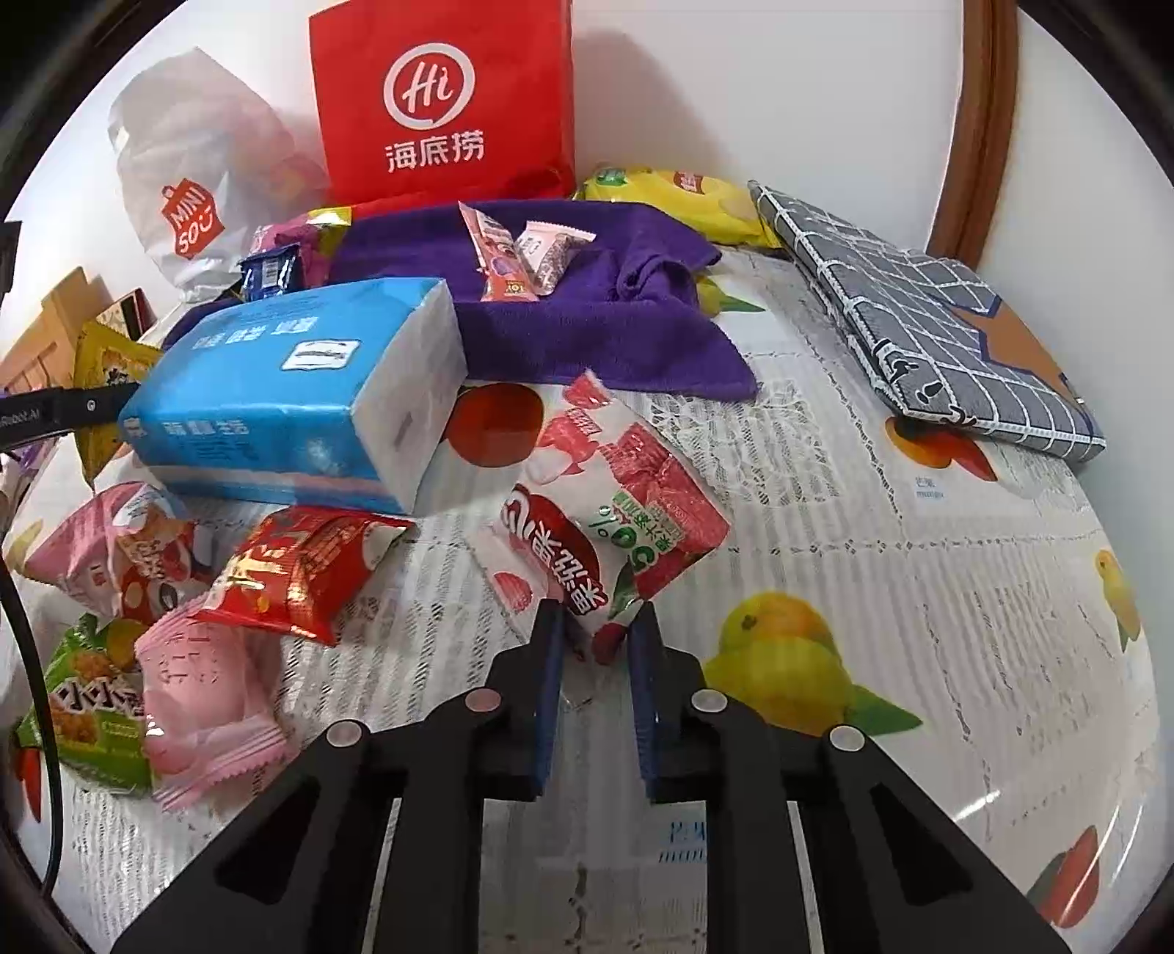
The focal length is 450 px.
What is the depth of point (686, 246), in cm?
27.7
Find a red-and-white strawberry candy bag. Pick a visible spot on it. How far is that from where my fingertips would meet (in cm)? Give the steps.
Where the fingertips would meet: pixel (599, 624), depth ≈ 12.9 cm
Red-and-white strawberry candy bag: pixel (605, 514), depth ≈ 10.6 cm
Ahead = object depth - fingertip depth = 10.6 - 12.9 = -2.3 cm
Right of the fingertips ≈ 0.1 cm
Down from the fingertips ≈ -3.3 cm
Distance = √(ahead² + right² + down²) = √((-2.3)² + 0.1² + (-3.3)²) = 4.0 cm
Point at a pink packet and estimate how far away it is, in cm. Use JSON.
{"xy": [548, 246], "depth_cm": 26.3}
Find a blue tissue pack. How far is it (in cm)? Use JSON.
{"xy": [320, 395], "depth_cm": 11.2}
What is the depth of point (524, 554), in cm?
12.4
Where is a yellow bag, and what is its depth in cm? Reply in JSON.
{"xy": [715, 207], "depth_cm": 32.7}
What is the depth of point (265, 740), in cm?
8.2
